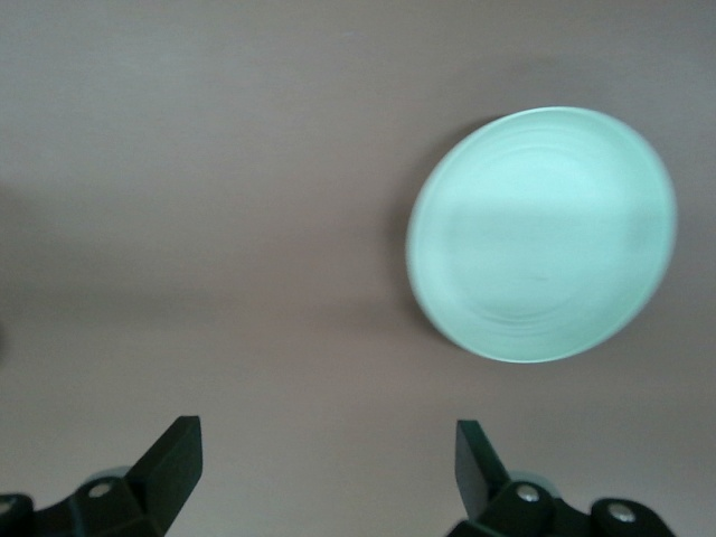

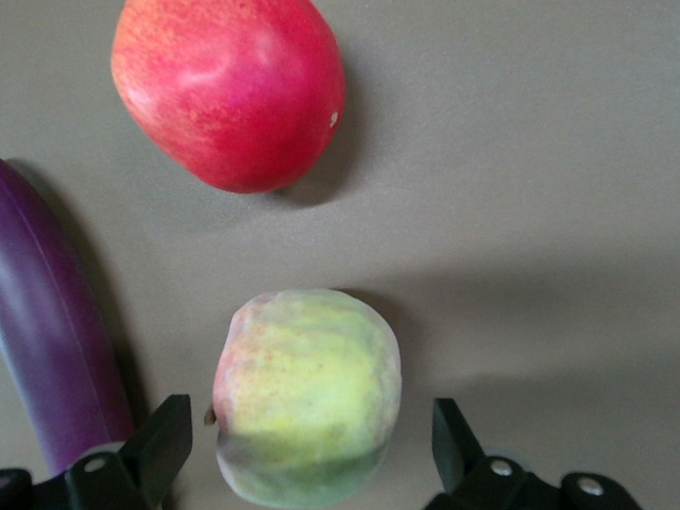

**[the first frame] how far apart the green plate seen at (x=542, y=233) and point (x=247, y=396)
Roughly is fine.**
My estimate is 324mm.

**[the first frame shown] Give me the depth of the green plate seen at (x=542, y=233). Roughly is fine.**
388mm.

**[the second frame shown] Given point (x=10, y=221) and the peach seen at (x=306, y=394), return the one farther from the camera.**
Point (x=10, y=221) is farther.

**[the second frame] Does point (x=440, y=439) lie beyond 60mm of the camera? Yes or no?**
Yes

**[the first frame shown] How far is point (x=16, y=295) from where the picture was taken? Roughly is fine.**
That's 407mm.

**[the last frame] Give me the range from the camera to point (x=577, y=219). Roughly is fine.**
Its depth is about 167mm.

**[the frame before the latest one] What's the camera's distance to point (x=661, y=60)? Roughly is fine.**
I'd say 353mm.

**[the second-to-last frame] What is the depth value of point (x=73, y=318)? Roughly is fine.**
It's about 413mm away.

